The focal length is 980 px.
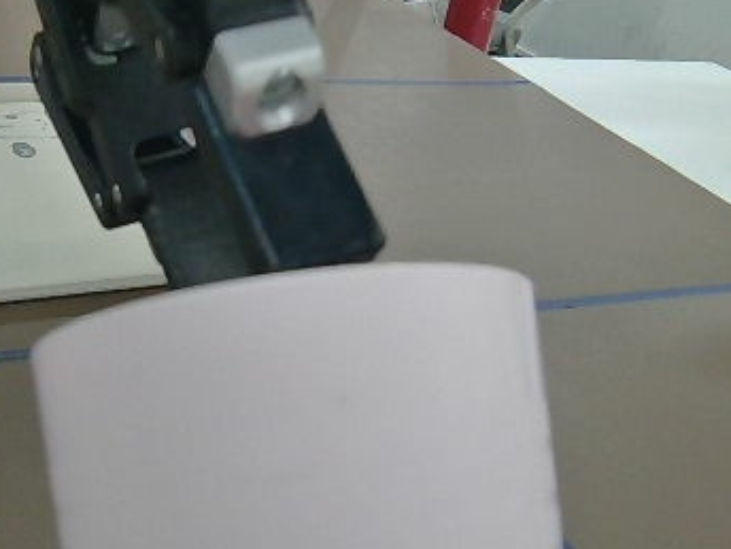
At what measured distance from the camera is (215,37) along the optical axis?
16.9cm

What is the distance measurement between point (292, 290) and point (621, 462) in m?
0.44

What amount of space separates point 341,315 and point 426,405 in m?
0.01

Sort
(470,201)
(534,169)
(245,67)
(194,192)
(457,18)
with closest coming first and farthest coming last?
1. (245,67)
2. (194,192)
3. (470,201)
4. (534,169)
5. (457,18)

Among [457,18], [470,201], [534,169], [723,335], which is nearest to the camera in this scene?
[723,335]

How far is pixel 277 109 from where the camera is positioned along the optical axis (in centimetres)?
17.4

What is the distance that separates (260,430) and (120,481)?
0.02 meters

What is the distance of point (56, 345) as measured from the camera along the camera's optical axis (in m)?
0.12

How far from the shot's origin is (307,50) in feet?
0.56

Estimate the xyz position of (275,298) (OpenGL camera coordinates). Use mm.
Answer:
(-10, -3, -109)

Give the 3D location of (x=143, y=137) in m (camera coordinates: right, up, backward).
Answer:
(-0.052, 0.032, -0.226)

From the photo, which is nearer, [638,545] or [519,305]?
[519,305]

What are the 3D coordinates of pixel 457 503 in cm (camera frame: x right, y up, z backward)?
(1.0, -2.6, -11.6)

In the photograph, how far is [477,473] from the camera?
0.12m

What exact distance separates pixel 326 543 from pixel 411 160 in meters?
0.72

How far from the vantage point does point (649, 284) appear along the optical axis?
27.59 inches

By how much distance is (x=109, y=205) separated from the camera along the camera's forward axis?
0.23 m

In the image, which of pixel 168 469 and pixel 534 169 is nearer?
pixel 168 469

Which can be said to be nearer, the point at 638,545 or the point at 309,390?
the point at 309,390

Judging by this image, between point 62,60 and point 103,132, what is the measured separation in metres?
0.02

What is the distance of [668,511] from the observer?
1.620ft

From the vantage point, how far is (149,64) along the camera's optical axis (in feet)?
0.75

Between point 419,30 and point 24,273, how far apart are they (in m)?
0.74
